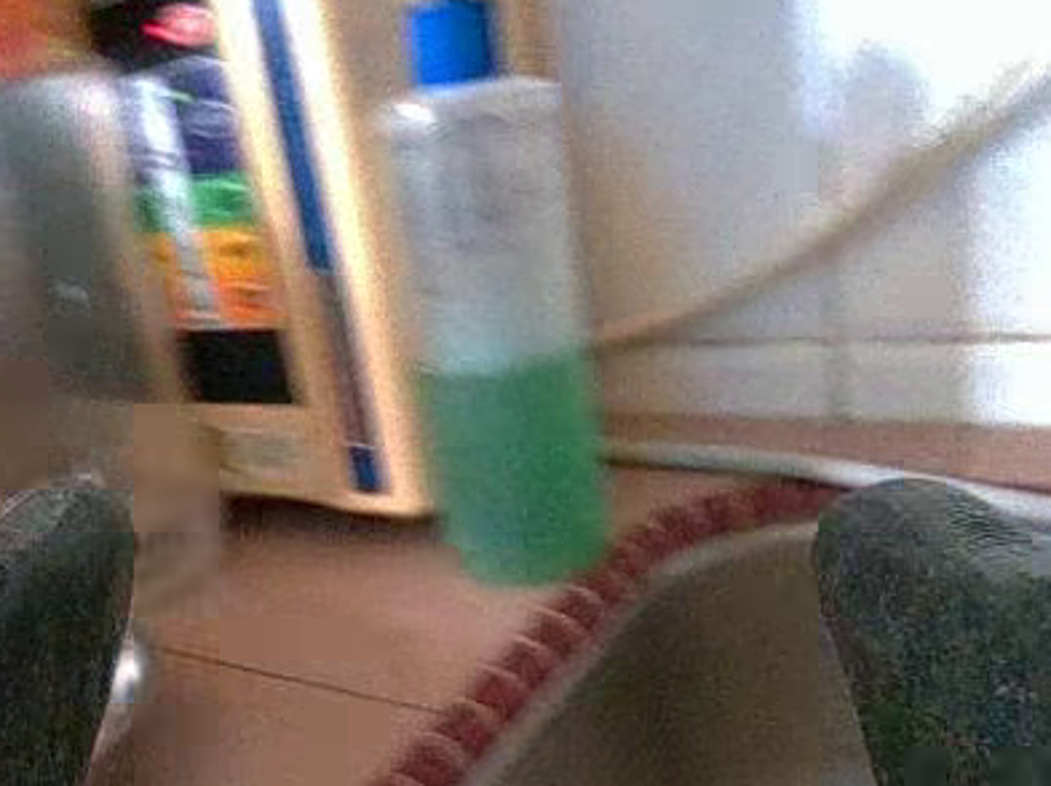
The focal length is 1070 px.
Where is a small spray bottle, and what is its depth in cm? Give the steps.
Location: (477, 135)
Edges: (417, 286), (574, 268)
Size in the image = sqrt((574 - 417)**2 + (286 - 268)**2) = 158 px
Physical size ~ 5.3 cm
Distance = focal length * physical size / size in the image = 1070 * 5.3 / 158 = 35.9 cm
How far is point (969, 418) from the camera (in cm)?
45.3
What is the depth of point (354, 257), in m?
0.38
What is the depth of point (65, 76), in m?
0.39
